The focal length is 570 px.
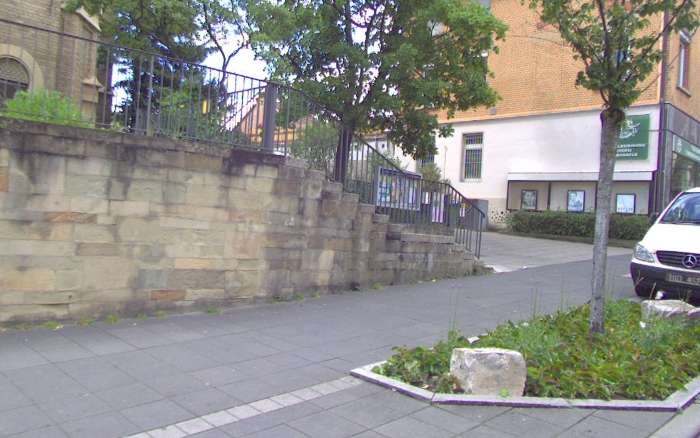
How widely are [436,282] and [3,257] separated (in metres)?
6.74

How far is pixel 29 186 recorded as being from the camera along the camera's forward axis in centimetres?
552

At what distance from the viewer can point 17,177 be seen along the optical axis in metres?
5.44

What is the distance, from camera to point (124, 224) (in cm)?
619

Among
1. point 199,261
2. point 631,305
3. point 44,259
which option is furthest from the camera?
point 631,305

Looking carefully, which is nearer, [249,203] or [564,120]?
[249,203]

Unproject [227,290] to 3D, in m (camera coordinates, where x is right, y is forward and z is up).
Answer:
(-1.56, 7.15, -0.87)

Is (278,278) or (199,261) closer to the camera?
(199,261)

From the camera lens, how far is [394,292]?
880 centimetres

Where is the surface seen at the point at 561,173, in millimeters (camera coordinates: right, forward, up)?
(7659, 22439, 1630)

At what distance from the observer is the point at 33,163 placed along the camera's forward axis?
5542 millimetres

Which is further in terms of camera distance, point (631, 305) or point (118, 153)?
point (631, 305)

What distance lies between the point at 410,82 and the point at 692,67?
13.6 metres

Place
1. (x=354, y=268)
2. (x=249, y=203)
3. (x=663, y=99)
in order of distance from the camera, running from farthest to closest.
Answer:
(x=663, y=99)
(x=354, y=268)
(x=249, y=203)

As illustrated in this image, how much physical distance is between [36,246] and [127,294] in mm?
1117

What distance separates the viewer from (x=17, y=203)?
5455 mm

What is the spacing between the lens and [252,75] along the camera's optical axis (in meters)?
7.51

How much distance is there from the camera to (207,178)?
6841mm

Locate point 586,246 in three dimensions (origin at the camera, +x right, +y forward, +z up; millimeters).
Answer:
(7141, 18872, -795)

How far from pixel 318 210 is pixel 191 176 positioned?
2.16 metres

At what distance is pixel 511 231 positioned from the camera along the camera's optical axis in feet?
74.2

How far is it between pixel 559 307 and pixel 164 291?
5.37 m

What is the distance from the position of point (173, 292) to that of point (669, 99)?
1930cm
